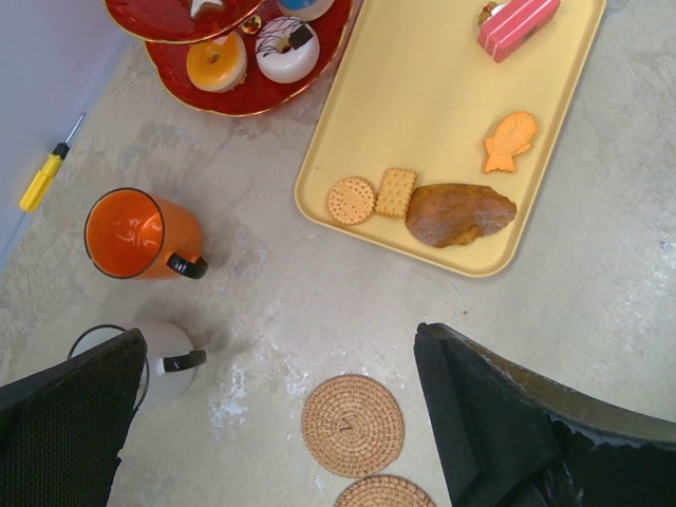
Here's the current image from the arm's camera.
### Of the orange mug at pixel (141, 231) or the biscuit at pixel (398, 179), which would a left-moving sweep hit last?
the orange mug

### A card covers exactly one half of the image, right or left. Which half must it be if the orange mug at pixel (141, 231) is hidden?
left

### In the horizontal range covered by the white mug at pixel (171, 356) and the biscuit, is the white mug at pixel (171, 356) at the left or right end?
left

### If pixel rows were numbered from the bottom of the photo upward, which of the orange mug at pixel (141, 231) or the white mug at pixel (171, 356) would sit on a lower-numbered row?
the white mug

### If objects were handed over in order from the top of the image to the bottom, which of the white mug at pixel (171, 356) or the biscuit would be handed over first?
the biscuit

